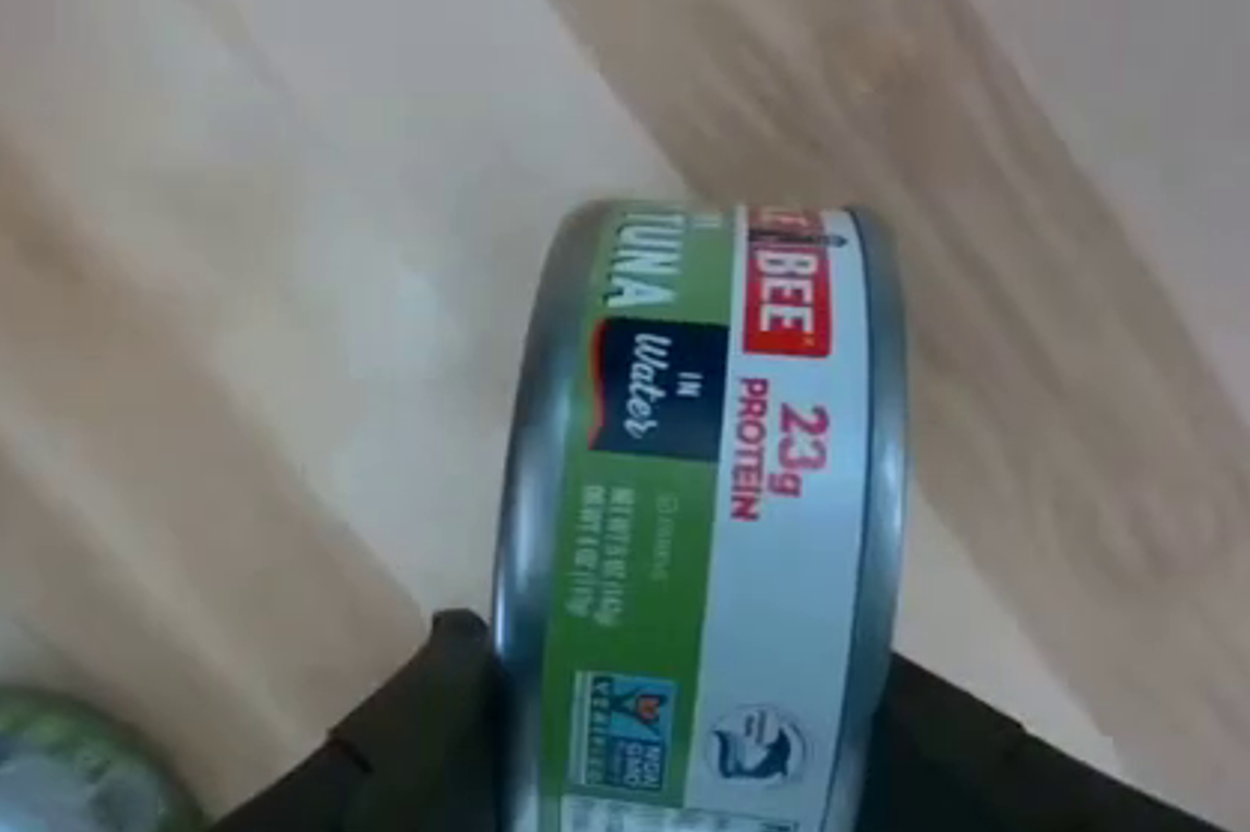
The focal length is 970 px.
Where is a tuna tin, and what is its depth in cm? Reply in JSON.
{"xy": [717, 559], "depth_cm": 7.8}
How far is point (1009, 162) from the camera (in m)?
0.140
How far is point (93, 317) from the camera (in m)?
0.177
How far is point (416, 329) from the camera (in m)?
0.166
